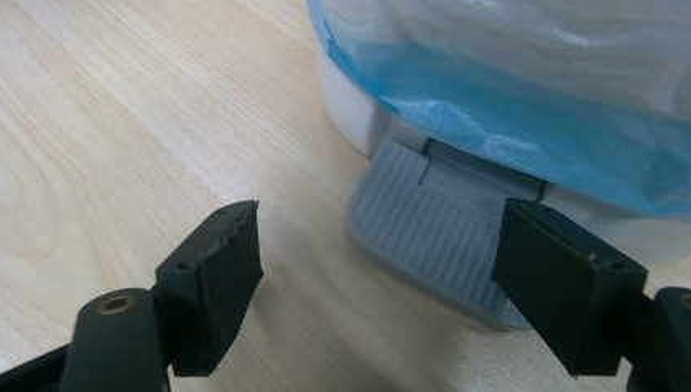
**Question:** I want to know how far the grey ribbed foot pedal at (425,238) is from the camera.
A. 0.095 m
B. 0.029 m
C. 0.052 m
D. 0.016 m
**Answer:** A

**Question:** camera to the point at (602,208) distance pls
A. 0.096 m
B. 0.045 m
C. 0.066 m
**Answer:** A

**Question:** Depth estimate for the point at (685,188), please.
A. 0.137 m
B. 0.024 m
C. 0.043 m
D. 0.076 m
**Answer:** D

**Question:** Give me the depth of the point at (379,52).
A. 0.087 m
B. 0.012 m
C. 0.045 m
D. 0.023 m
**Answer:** A

